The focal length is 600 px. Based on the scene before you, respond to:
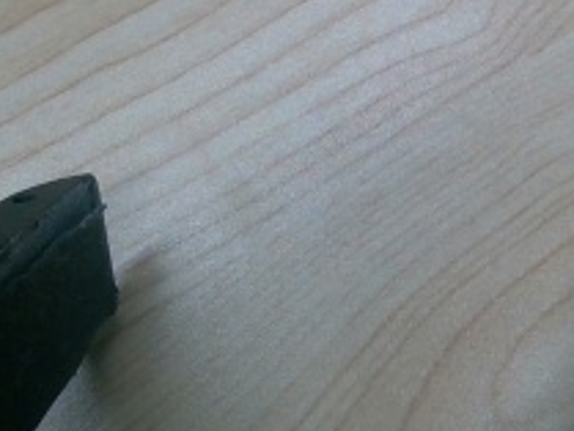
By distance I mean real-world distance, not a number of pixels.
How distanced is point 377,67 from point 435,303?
1.89 inches

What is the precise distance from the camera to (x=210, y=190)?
0.362ft

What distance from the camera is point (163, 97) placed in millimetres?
118

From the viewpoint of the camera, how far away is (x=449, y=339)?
0.099 metres

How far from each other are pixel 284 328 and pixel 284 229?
0.059 feet

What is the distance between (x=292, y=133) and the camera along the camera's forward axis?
11.4 centimetres

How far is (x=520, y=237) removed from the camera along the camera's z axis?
0.339ft

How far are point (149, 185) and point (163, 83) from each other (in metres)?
0.022

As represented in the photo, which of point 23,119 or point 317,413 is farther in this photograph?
point 23,119

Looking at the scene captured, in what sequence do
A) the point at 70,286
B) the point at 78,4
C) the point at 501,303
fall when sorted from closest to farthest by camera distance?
the point at 70,286 < the point at 501,303 < the point at 78,4

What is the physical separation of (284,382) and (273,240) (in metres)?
0.025

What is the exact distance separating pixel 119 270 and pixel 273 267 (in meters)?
0.027

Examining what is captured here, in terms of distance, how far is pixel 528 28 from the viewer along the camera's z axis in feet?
0.382

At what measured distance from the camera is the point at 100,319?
87 mm

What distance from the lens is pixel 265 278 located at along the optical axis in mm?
104

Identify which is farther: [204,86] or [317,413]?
[204,86]

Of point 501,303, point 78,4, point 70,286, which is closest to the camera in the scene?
point 70,286

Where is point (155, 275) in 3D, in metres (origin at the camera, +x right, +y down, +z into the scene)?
(-0.023, 0.010, 0.106)

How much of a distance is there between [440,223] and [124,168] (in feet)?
0.189

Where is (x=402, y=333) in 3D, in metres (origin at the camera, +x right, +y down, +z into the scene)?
(0.020, 0.020, 0.100)

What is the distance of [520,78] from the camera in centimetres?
11.3

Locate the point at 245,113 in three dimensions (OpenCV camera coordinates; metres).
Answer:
(-0.008, -0.020, 0.116)
